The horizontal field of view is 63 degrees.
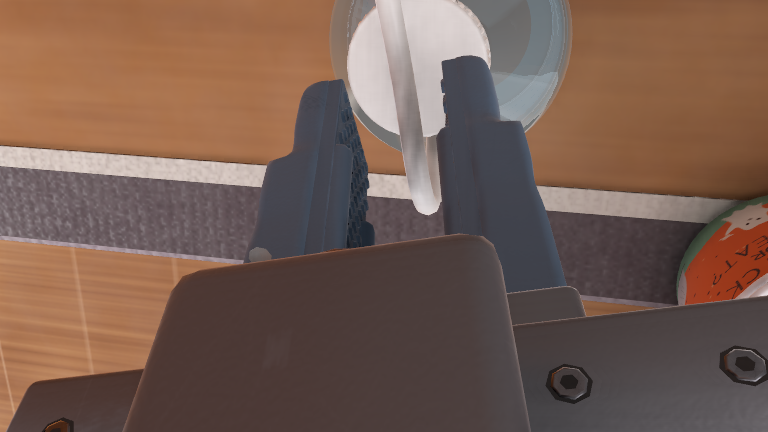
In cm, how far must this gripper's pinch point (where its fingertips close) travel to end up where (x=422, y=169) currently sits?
1.8

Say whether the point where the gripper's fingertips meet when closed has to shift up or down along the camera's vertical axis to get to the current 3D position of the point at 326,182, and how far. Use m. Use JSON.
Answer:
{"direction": "down", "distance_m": 0.018}

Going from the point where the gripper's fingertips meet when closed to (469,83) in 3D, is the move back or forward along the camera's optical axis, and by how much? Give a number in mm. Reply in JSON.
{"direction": "back", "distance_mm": 23}

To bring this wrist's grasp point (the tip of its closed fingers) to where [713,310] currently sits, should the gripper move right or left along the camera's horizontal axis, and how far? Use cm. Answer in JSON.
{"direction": "right", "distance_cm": 3.2}

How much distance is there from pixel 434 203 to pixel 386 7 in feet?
0.18

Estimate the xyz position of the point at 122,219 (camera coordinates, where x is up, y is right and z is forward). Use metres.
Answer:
(-0.003, -0.219, 0.523)

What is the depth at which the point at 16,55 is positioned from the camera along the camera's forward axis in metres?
0.50

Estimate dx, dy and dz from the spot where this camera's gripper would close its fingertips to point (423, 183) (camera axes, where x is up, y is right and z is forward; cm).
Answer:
(-1.6, 0.6, 1.3)

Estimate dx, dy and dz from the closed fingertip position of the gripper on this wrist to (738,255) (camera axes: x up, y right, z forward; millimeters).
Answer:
(-47, 197, 199)

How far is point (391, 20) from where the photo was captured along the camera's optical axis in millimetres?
157

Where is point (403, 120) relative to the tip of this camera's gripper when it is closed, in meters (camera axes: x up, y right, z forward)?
(0.001, 0.001, 0.009)

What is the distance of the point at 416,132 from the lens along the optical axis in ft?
0.54

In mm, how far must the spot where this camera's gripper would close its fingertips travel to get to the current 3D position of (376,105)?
44

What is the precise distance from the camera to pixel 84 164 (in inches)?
20.21

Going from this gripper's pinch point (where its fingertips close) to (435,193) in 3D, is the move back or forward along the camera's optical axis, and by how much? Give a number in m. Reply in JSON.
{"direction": "forward", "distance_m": 0.029}

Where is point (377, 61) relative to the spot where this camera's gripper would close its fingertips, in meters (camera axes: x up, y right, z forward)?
(0.023, -0.007, 0.037)

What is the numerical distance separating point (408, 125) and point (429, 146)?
0.04 m

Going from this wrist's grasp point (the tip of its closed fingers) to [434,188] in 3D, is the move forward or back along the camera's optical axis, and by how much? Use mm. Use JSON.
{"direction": "forward", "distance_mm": 33}

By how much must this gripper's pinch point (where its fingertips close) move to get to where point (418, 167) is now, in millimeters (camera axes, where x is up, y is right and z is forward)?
(-12, 5, 11)
